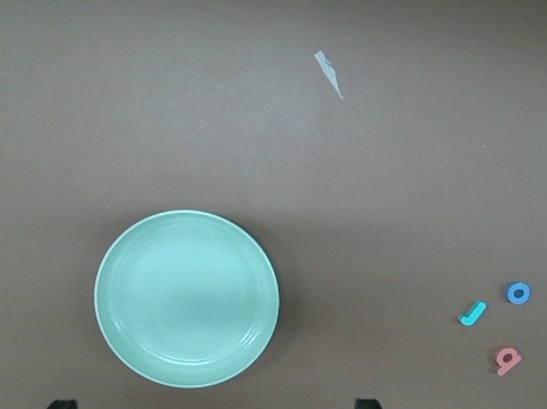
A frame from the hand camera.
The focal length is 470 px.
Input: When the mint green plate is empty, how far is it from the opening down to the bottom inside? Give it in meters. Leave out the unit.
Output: 0.02
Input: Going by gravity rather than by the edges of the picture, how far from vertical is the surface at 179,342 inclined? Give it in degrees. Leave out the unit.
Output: 89
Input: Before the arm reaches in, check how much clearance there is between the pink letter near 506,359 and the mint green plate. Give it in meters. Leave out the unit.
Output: 0.26
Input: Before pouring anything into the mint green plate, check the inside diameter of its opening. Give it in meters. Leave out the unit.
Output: 0.19
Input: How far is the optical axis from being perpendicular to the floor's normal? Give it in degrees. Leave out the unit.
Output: 84
